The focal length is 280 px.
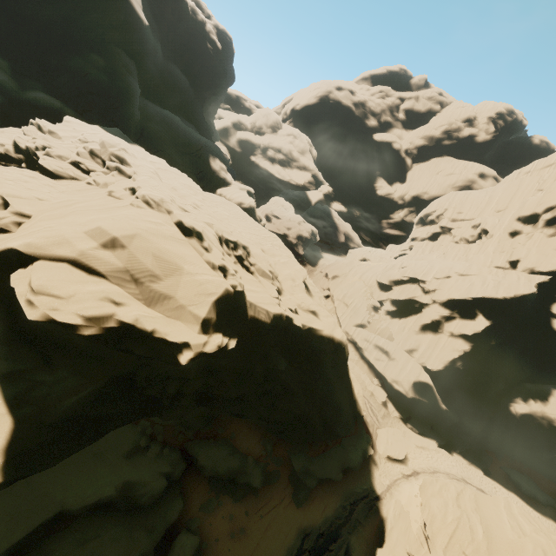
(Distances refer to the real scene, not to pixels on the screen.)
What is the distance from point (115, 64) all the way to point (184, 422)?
126 feet

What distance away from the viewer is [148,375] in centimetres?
1138

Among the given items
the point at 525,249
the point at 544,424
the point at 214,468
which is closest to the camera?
the point at 214,468

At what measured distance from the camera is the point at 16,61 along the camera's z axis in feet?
86.1

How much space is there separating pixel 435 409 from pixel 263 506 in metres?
23.8

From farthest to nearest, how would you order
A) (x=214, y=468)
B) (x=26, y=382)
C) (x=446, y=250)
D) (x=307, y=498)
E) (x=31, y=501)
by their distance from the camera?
1. (x=446, y=250)
2. (x=307, y=498)
3. (x=214, y=468)
4. (x=31, y=501)
5. (x=26, y=382)

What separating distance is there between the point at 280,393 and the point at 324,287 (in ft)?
109

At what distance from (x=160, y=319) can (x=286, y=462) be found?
58.0 ft

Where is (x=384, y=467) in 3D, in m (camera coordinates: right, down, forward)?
(9.89, 17.64, 25.83)

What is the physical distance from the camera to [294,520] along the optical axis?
19.7 m

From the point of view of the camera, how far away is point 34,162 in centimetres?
1672

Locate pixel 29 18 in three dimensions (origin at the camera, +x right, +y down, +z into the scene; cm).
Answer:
(-2454, -2556, 2741)

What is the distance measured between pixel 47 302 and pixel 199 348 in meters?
4.99

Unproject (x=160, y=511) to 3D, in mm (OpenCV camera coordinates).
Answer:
(-7291, 14448, 17219)

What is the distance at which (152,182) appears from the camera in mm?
16594

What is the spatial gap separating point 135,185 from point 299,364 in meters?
15.6

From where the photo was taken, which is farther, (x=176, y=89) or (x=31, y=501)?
(x=176, y=89)

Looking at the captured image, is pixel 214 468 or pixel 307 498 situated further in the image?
pixel 307 498

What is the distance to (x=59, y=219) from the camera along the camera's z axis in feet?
35.6

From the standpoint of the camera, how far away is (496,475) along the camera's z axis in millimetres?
30453

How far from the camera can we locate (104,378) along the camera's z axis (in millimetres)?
9938

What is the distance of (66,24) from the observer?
94.5 ft

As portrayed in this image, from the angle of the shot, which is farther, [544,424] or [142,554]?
[544,424]
